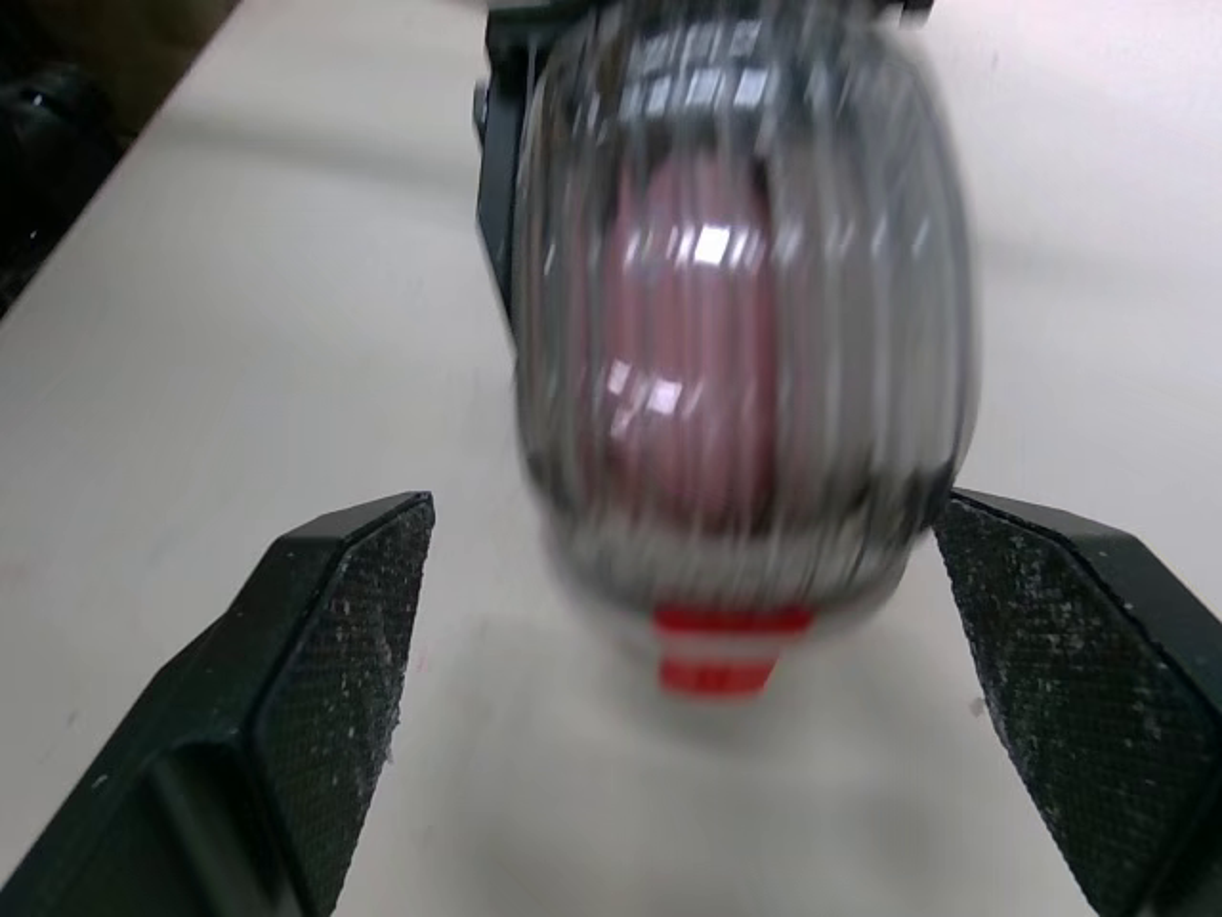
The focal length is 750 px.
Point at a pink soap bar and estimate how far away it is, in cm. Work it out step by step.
Position in the image: (690, 304)
Edges: (688, 161), (688, 524)
Size in pixels = 524 - 161 = 363 px
Physical size ~ 4.2 cm
Depth = focal length * physical size / size in pixels = 750 * 4.2 / 363 = 8.7 cm
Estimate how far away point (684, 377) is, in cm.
8.2
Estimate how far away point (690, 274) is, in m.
0.083
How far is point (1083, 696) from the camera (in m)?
0.070
